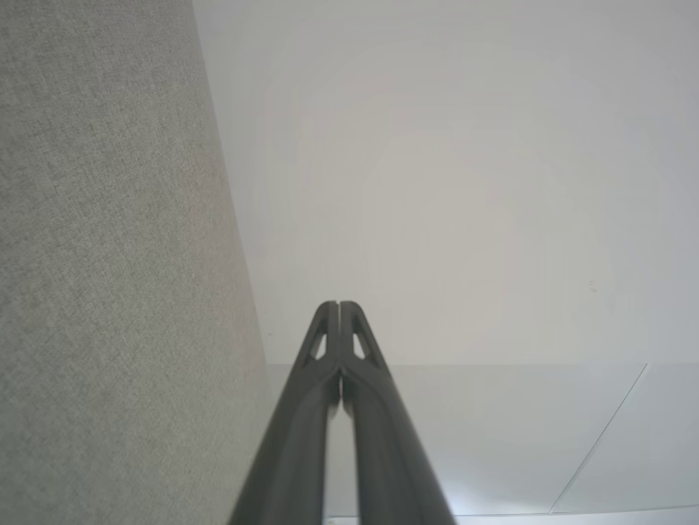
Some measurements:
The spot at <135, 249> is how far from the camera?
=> It's roughly 208 millimeters from the lens.
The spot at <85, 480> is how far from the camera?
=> It's roughly 163 millimeters from the lens.
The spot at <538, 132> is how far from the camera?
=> It's roughly 503 millimeters from the lens.
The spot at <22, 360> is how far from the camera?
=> It's roughly 135 millimeters from the lens.
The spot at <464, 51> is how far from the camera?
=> It's roughly 462 millimeters from the lens.
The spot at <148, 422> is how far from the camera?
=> It's roughly 214 millimeters from the lens.
